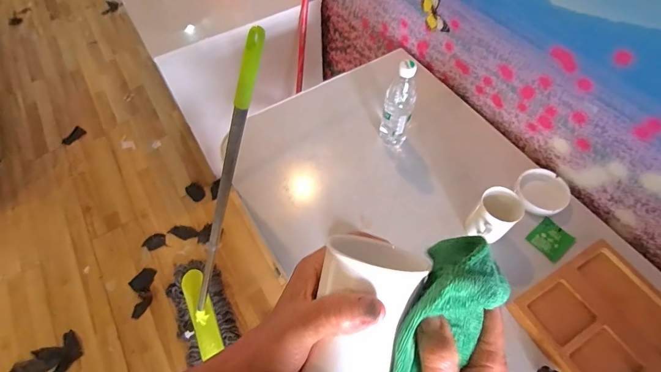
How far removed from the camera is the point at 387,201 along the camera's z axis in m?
0.672

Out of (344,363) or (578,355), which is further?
(578,355)

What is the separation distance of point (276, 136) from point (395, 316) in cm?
59.0

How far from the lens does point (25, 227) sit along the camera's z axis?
3.858 ft

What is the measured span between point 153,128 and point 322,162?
3.285ft

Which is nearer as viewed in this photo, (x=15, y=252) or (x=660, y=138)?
(x=660, y=138)

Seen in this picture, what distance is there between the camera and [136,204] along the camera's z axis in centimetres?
126.2

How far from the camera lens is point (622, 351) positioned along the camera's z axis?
1.694ft

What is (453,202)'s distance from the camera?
0.675m

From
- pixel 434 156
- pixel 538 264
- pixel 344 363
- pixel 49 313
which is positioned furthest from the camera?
pixel 49 313

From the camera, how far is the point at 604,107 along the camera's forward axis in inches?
22.17

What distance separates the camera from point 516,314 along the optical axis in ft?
1.805

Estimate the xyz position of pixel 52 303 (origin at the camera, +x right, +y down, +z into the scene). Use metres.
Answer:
(-0.871, 0.369, 1.090)

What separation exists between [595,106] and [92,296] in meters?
1.406

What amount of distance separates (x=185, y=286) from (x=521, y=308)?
0.988 meters

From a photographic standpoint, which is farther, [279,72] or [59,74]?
[59,74]

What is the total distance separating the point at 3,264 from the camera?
112.1 cm

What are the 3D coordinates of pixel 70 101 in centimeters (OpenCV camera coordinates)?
(-103.8, -33.9, 139.1)

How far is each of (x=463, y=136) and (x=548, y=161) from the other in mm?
170

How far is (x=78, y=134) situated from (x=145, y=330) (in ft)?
2.632

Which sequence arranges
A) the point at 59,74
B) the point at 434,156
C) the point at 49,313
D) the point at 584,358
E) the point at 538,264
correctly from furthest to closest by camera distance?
the point at 59,74 → the point at 49,313 → the point at 434,156 → the point at 538,264 → the point at 584,358

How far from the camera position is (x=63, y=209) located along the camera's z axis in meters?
1.222

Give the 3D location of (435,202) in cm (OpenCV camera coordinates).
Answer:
(20.4, 3.3, 67.7)
